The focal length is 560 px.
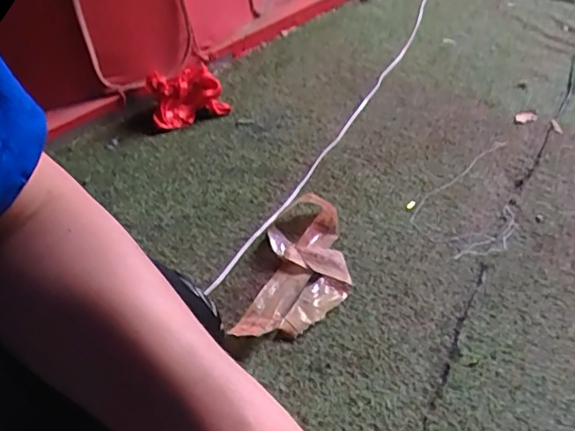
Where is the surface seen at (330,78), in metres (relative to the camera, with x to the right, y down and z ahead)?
(0.119, -0.377, 1.539)

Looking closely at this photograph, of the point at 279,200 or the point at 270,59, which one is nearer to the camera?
the point at 279,200

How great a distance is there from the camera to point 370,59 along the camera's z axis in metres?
1.629

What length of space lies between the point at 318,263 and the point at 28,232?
730 millimetres

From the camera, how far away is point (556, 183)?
1.128m

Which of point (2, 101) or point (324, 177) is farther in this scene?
point (324, 177)

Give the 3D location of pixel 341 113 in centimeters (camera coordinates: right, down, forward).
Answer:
(13.1, -25.1, 136.8)

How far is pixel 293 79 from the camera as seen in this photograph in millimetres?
1534

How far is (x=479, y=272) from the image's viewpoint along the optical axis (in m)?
0.964

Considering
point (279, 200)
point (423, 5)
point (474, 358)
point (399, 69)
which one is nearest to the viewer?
point (474, 358)

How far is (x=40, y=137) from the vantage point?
29.3 cm

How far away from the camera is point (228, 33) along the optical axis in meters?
1.654

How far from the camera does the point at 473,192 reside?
44.09 inches

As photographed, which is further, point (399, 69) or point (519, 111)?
point (399, 69)

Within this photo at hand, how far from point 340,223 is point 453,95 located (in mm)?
594

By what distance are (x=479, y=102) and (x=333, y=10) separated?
0.752 m

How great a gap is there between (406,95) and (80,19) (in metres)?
0.812

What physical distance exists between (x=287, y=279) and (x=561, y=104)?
0.879 m

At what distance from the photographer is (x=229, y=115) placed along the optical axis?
139.9 cm

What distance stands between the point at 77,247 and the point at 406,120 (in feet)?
3.862

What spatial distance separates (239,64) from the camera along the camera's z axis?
5.208 ft

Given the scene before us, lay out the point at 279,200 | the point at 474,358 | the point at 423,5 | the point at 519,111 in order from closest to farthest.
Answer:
1. the point at 474,358
2. the point at 279,200
3. the point at 519,111
4. the point at 423,5

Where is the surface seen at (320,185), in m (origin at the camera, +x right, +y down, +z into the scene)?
(0.069, -0.063, 1.156)
